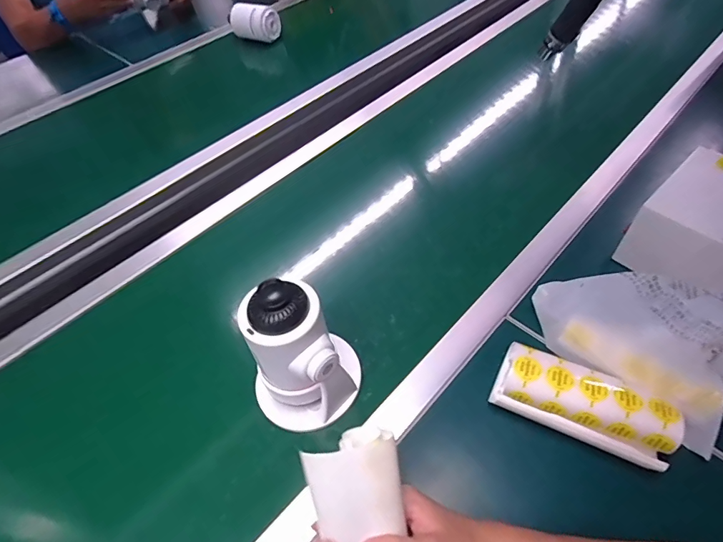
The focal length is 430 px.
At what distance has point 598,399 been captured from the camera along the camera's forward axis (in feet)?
1.341

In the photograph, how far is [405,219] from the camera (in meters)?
0.675

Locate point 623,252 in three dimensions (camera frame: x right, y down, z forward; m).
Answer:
(0.357, -0.026, 0.566)

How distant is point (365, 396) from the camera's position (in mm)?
498

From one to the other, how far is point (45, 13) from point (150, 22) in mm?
438

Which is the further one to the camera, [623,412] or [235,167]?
[235,167]

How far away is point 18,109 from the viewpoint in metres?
1.039

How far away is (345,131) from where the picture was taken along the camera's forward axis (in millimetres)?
1280

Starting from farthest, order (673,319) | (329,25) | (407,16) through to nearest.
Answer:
(407,16)
(329,25)
(673,319)

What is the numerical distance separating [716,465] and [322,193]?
1.262 m

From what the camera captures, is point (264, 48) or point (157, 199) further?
point (264, 48)

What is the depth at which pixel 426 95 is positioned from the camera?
1.117 m

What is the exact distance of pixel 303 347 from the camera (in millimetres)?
403

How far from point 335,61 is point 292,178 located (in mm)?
423

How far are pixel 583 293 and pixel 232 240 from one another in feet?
3.993

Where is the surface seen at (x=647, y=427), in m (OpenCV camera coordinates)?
(0.269, 0.147, 0.389)

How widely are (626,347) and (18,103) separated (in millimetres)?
1334

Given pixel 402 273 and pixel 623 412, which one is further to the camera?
pixel 402 273

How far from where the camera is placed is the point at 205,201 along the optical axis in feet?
3.064

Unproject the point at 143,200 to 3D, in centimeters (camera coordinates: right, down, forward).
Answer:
(-45.2, -14.6, 90.6)

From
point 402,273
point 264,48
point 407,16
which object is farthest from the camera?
point 407,16

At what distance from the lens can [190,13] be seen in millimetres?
1322

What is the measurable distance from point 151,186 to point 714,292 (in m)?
0.969
